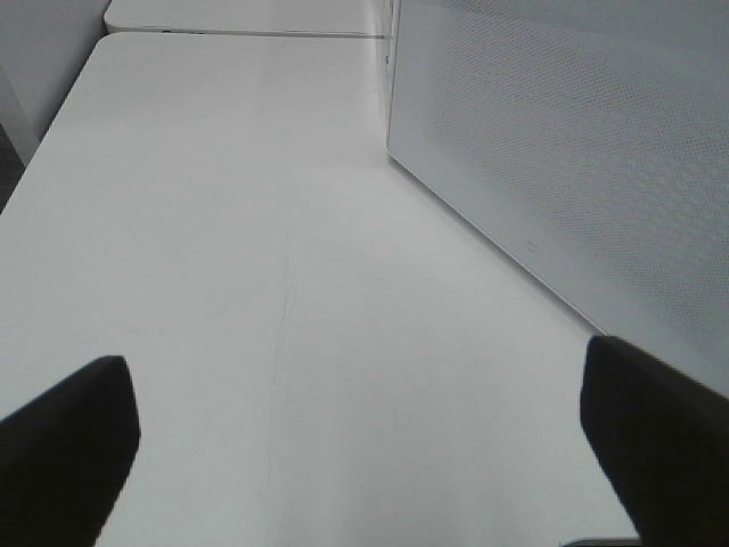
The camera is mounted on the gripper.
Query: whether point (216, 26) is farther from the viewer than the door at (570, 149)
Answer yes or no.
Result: Yes.
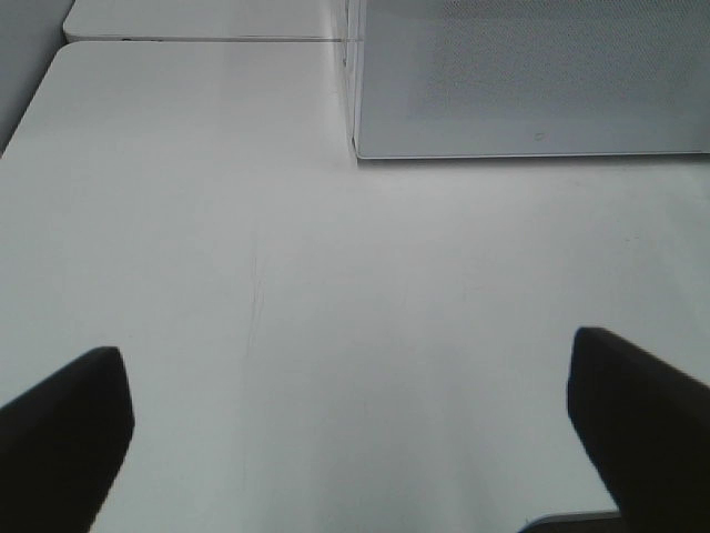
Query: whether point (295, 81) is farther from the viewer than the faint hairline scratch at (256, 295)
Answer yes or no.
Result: Yes.
